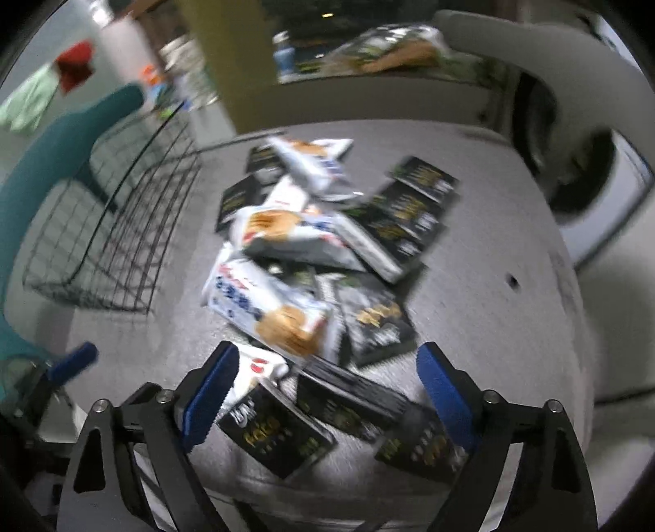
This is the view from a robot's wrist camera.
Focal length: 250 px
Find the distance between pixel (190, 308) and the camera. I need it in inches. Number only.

8.6

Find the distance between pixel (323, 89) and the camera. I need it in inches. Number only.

25.9

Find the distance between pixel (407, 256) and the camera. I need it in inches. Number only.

6.9

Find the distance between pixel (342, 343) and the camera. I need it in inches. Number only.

7.2

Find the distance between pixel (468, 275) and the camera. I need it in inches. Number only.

7.6

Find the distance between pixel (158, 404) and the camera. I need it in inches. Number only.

2.5

